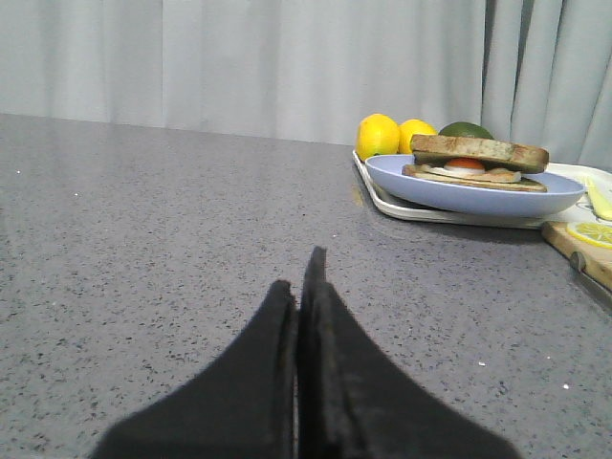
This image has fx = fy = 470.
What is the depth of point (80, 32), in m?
0.721
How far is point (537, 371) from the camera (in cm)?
26.5
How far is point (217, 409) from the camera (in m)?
0.063
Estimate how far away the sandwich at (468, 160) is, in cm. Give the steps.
True size: about 13.5 cm
Opposite edges: (414, 155), (544, 169)
Apparent size = sqrt((544 - 414)^2 + (169 - 155)^2) = 131 px
Depth = focal length * true size / apparent size = 470 * 13.5 / 131 = 48.4 cm
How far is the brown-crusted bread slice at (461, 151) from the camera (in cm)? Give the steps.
True size: about 13.6 cm
Opposite edges: (412, 148), (548, 159)
Apparent size = sqrt((548 - 412)^2 + (159 - 148)^2) = 136 px
Depth = focal length * true size / apparent size = 470 * 13.6 / 136 = 47.0 cm
